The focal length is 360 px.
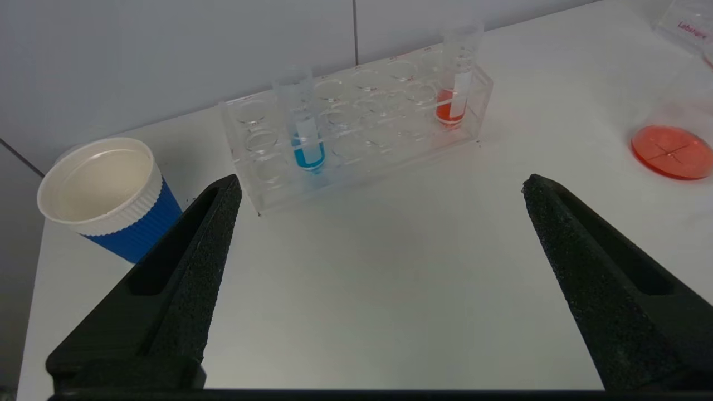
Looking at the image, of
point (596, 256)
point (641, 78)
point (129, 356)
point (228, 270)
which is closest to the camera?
point (129, 356)

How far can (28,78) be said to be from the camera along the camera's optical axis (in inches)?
13.65

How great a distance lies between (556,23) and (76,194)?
0.629 m

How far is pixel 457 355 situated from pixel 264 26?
37.3 centimetres

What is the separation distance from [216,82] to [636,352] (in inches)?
17.54

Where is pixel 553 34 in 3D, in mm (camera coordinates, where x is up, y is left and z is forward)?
(236, -289, 512)

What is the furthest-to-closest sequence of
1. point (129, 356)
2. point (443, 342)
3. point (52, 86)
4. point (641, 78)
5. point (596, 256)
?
1. point (641, 78)
2. point (52, 86)
3. point (443, 342)
4. point (596, 256)
5. point (129, 356)

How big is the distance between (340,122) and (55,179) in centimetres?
22.5

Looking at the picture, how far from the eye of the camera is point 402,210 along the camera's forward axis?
1.130 feet

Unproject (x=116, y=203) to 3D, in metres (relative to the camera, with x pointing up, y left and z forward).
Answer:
(-0.005, 0.203, 0.305)

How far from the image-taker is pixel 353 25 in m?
0.432

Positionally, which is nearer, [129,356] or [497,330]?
[129,356]

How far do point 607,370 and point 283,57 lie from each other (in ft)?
1.412

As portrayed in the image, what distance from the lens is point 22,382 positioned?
0.276 m

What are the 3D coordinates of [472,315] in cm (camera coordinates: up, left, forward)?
(-9.2, -9.3, 28.0)

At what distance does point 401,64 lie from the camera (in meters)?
0.351

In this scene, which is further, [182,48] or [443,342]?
[182,48]

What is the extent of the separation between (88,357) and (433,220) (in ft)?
0.983

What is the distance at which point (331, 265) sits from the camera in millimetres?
314

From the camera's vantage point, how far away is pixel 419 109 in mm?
342

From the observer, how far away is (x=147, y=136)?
0.435 meters

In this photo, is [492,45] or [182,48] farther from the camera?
[492,45]

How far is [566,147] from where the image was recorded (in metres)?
0.379
